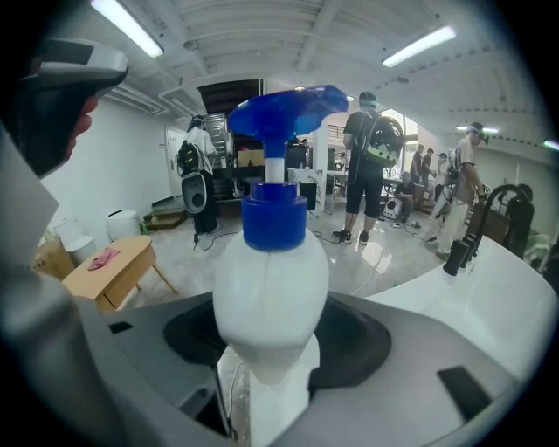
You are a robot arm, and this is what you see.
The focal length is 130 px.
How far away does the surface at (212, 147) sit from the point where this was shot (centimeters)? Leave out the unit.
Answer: 139.0
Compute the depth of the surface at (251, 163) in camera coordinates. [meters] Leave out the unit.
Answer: 2.114
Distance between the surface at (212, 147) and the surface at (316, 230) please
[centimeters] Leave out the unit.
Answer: 170.6
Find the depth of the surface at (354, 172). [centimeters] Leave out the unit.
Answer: 113.7
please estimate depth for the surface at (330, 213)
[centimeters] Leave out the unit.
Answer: 238.3
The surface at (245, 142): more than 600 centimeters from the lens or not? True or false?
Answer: false
